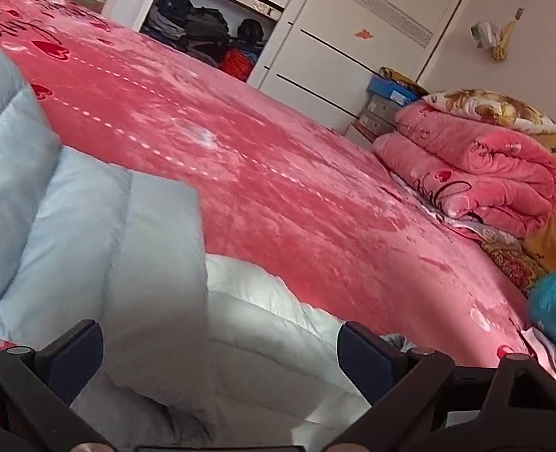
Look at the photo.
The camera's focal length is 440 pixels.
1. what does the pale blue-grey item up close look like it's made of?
Soft padded fabric
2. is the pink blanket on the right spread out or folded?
It's folded and stacked in a pile.
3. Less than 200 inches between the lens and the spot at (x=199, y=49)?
yes
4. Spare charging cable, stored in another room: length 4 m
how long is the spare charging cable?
The spare charging cable is 4 m long.
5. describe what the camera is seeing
A low view across a bed with a pinkish-red cover, with a pale puffy item in front, a pile of bedding on the right, a white cabinet behind and dark gripper parts along the bottom edge.
